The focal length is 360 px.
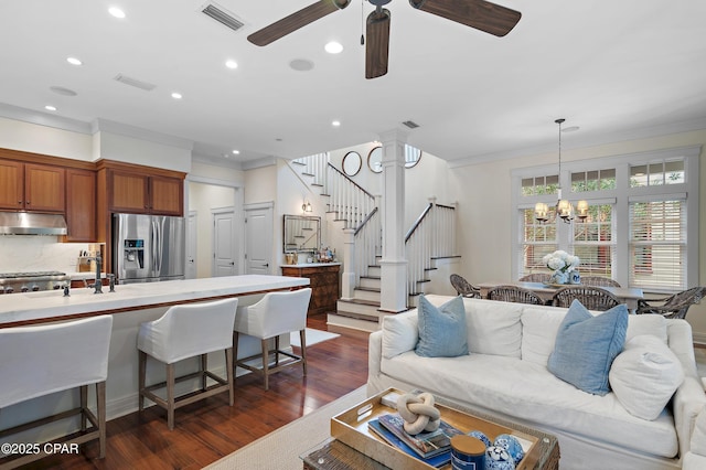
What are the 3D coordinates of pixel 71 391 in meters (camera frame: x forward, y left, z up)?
(2.47, 1.95, -1.08)

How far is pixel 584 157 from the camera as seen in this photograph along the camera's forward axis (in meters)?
5.64

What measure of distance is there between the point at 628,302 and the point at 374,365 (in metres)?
2.82

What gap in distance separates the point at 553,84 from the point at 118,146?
5.39m

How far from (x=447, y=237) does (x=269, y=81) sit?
433cm

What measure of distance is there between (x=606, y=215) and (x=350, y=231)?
3997 millimetres

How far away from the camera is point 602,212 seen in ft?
18.2

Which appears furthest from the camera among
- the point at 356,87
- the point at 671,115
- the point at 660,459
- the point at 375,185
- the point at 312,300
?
the point at 375,185

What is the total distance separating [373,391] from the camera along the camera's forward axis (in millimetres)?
2838

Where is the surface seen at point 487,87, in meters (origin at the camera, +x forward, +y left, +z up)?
(3.69, -1.38, 1.52)

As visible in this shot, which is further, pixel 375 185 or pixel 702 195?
pixel 375 185

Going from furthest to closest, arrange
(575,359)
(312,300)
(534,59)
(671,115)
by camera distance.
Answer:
(312,300) → (671,115) → (534,59) → (575,359)

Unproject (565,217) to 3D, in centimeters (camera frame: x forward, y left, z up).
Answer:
(472, -280, 23)

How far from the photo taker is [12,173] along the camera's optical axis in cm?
434

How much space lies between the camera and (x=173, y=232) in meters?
5.51

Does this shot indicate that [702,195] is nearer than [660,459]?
No

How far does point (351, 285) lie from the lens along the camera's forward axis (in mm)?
6129

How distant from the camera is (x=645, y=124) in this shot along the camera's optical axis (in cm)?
487

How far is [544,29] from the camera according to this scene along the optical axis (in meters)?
2.68

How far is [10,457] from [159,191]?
3885mm

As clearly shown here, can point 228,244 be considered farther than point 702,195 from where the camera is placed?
Yes

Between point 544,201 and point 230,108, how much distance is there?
5.09 metres

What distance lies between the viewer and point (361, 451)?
155cm
